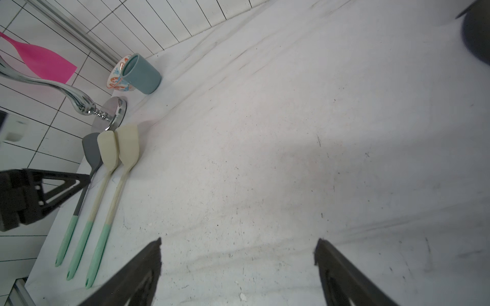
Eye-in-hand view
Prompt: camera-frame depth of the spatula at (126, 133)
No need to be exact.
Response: 402 mm

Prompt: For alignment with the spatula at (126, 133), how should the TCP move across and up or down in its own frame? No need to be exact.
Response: left by 265 mm, then down by 53 mm

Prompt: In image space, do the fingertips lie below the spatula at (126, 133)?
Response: yes

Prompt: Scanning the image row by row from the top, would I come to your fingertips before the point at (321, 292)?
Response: yes

